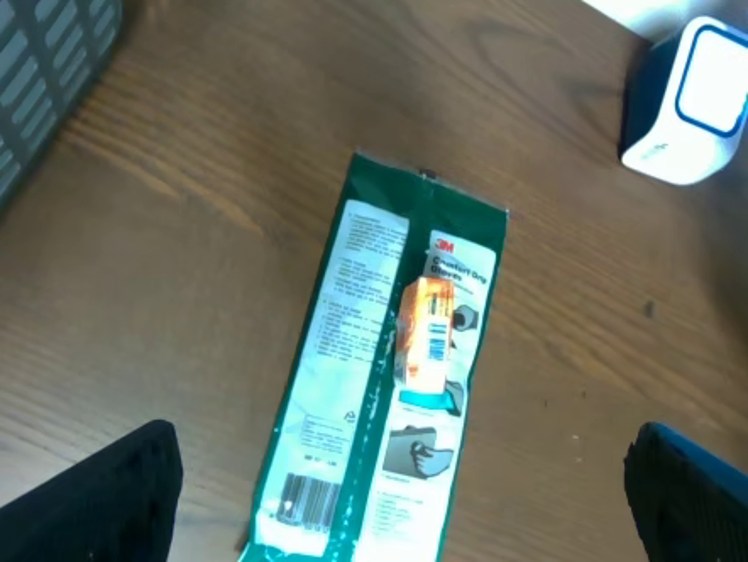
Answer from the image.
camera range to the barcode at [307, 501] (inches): 14
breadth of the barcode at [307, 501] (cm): 4
